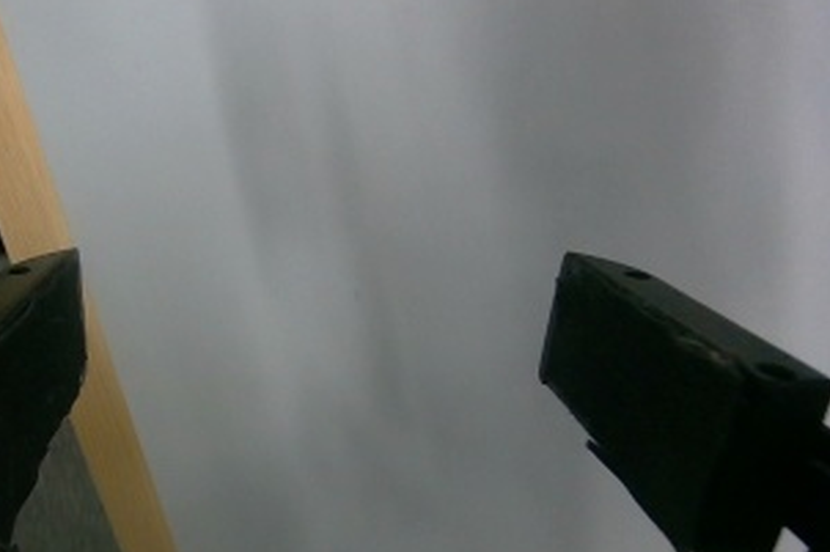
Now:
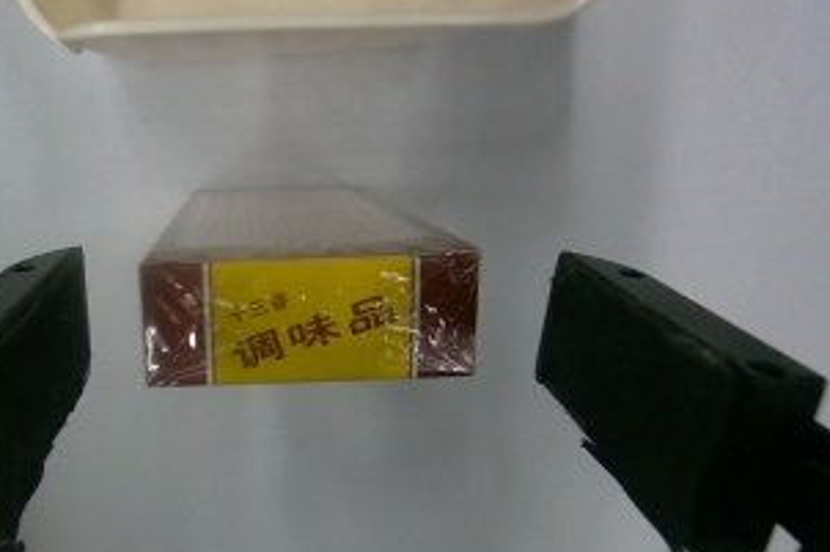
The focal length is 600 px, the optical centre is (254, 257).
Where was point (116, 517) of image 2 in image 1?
[492, 259]
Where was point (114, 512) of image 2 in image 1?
[488, 251]
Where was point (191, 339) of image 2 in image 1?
out of view
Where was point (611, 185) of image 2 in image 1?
out of view
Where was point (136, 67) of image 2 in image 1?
out of view
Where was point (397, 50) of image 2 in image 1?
out of view
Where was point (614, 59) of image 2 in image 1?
out of view
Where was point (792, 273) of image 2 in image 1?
out of view
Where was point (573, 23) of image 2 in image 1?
out of view
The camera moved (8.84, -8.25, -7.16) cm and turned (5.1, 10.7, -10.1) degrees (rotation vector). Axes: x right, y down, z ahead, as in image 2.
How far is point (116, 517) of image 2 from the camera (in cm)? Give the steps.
Same point in image 1: (492, 259)
Lens distortion: small
Without the rotation = (492, 259) rotated by (-5.1, -10.7, 10.1) degrees = (363, 341)
Disparity in x = 363 − 116 = 247 px
Pixels from centre = 363 − 254 = 109 px
Depth = (focal length × move right − pixels from centre × move ahead) ÷ disparity = (600 × 8.84 − 109 × (-7.16)) ÷ 247 = (5304 − (-780.44)) ÷ 247 = 6084.44 ÷ 247 = 24.6 cm
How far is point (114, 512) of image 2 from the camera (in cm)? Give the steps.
Same point in image 1: (488, 251)
Lens distortion: small
Without the rotation = (488, 251) rotated by (-5.1, -10.7, 10.1) degrees = (361, 333)
Disparity in x = 361 − 114 = 247 px
Pixels from centre = 361 − 254 = 107 px
Depth = (focal length × move right − pixels from centre × move ahead) ÷ disparity = (600 × 8.84 − 107 × (-7.16)) ÷ 247 = (5304 − (-766.12)) ÷ 247 = 6070.12 ÷ 247 = 24.6 cm
